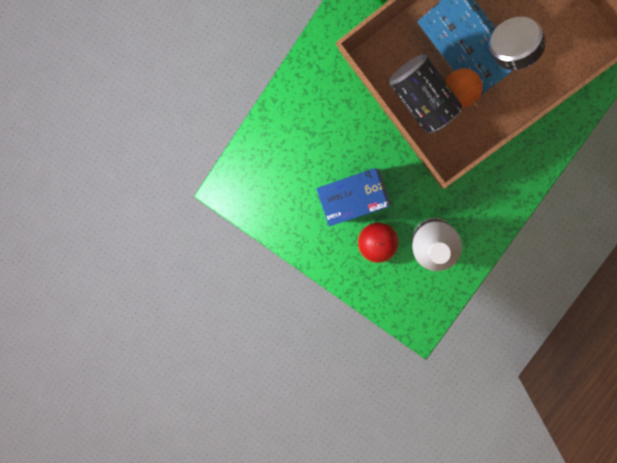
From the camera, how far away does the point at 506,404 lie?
205.9 centimetres

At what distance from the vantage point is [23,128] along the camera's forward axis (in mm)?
2193

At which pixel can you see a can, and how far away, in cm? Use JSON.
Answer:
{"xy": [517, 43], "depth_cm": 123.4}

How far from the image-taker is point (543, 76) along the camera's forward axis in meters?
1.356

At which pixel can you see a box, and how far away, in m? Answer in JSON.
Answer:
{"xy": [464, 39], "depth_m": 1.319}

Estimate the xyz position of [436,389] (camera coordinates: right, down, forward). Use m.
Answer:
(0.343, 0.422, 2.081)

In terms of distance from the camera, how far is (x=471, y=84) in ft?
4.209

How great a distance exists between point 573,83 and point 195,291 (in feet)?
3.917

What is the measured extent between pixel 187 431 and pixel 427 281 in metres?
1.061

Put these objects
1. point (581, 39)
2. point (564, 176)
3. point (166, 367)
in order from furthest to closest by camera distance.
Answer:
point (166, 367) > point (564, 176) > point (581, 39)

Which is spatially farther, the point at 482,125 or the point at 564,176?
the point at 564,176

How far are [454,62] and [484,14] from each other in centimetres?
9.3

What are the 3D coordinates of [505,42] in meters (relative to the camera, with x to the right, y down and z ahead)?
(0.315, -0.302, 1.245)

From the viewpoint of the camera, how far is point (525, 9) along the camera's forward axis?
1354 millimetres

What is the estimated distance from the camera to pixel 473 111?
4.514 ft

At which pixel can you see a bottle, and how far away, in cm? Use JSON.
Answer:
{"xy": [436, 244], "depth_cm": 110.3}

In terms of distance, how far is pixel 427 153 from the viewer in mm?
1391

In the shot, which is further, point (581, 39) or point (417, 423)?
point (417, 423)

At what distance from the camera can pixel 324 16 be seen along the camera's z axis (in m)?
1.404

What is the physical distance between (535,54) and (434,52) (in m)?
0.205
